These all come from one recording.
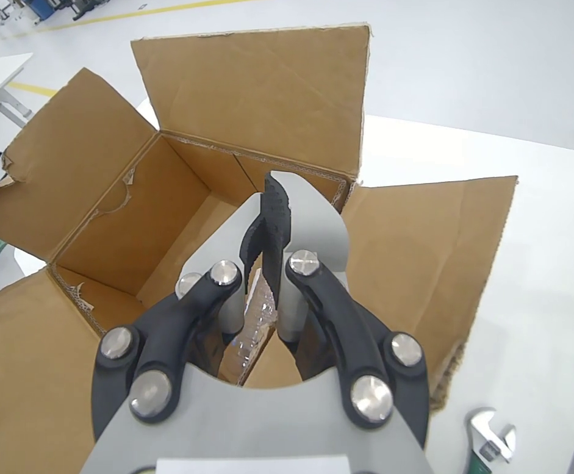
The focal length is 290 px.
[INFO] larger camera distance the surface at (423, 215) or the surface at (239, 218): surface at (423, 215)
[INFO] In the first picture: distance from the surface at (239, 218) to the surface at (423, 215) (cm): 13.2
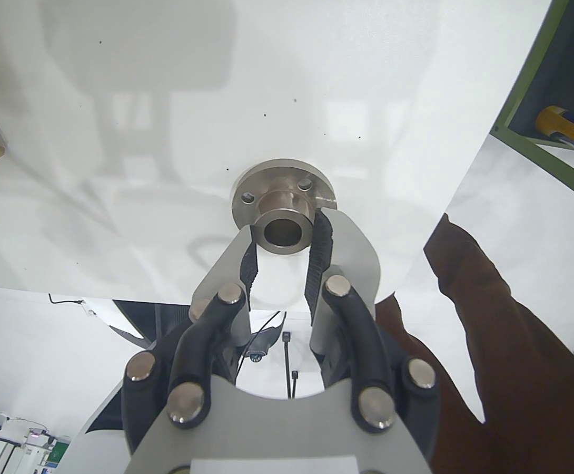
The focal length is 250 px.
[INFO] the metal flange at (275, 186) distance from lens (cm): 11.4
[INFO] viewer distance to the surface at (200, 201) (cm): 14.0
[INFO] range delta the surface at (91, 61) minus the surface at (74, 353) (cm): -148.0
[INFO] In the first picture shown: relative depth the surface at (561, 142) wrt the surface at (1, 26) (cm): -336.7
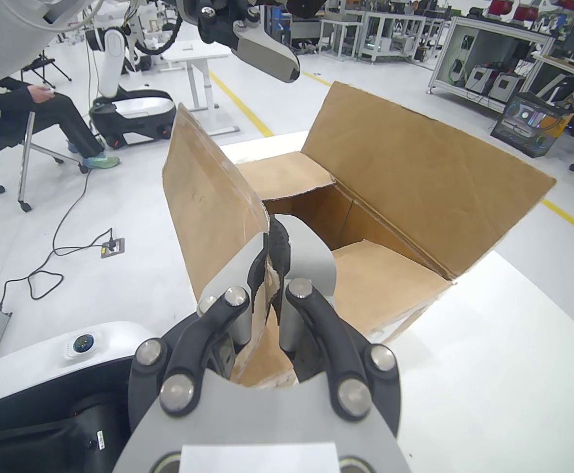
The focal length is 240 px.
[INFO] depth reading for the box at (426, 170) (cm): 27.2
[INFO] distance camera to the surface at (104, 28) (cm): 148.4
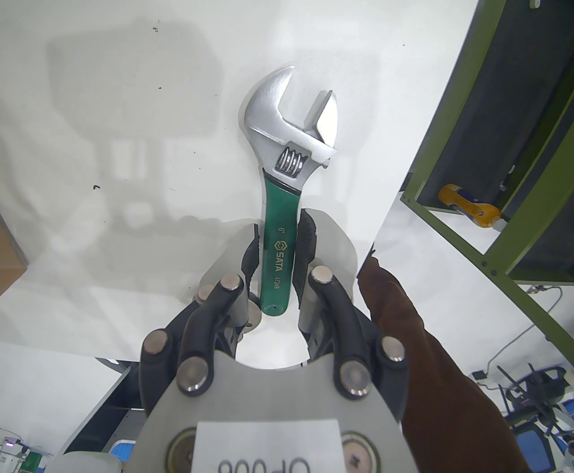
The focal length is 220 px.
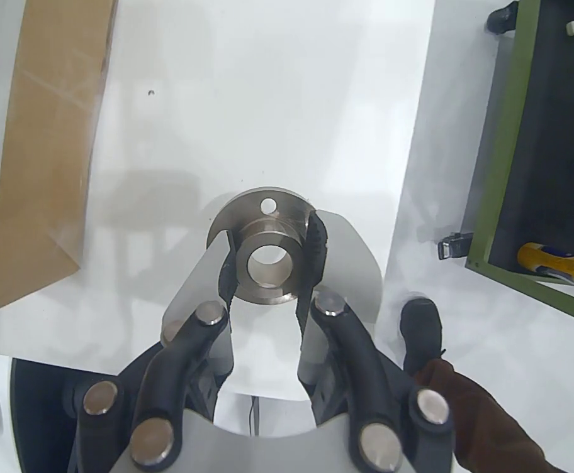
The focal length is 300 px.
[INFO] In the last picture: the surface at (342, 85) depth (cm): 18.8
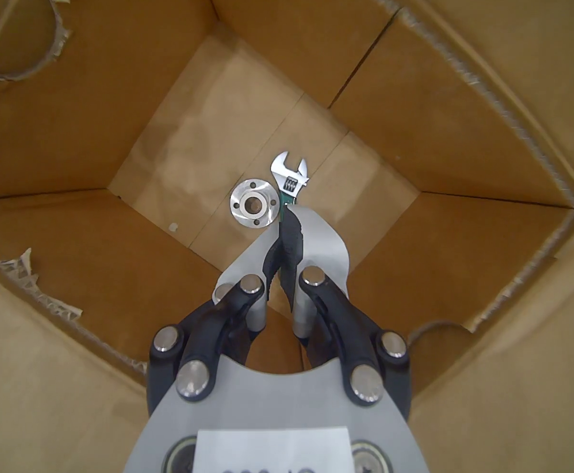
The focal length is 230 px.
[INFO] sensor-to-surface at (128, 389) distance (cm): 12.4
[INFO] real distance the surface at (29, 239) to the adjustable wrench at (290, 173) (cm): 21.9
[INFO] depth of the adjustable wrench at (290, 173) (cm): 25.1
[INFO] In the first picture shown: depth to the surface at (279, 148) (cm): 29.1
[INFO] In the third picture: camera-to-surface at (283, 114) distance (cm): 247.6
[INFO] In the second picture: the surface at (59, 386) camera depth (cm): 184.5
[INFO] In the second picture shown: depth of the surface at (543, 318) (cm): 132.8
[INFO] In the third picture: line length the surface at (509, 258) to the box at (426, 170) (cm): 148.1
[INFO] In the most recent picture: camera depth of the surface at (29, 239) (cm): 14.3
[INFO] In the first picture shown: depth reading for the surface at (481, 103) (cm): 113.8
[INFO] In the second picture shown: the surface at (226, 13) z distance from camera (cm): 8.6
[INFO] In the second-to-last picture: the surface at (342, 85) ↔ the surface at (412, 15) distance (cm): 6.0
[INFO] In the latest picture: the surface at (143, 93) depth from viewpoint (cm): 20.4
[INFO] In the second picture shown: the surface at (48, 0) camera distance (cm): 8.0
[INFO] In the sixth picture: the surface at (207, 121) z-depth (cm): 24.3
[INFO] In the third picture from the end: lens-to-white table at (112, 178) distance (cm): 10.9
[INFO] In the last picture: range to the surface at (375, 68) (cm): 13.3
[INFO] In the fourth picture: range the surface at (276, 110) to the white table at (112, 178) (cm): 9.0
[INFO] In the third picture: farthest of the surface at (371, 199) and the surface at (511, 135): surface at (511, 135)
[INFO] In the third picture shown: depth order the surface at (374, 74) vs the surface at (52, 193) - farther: surface at (374, 74)
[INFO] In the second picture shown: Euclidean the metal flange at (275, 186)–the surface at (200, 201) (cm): 5.0
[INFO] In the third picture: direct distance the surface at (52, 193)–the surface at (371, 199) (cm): 210.3
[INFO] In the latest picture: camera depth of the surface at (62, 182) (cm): 19.2
